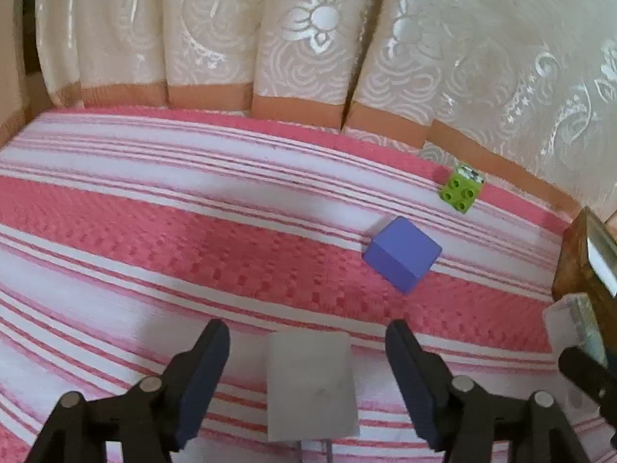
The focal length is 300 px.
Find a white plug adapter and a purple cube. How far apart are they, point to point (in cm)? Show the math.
White plug adapter: at (311, 386), depth ≈ 11.0 cm
Purple cube: at (403, 253), depth ≈ 17.6 cm
Difference in the image plane ≈ 7.7 cm
Depth difference = 17.6 - 11.0 = 6.6 cm
Total distance = √(difference in the image plane² + depth difference²) = √(7.7² + 6.6²) = 10.1 cm
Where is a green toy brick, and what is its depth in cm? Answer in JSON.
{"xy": [461, 188], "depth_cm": 24.5}
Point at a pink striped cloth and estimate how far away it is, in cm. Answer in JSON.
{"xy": [120, 233], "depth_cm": 16.5}
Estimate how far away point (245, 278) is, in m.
0.165
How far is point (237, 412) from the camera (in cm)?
11.7
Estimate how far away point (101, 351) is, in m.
0.117
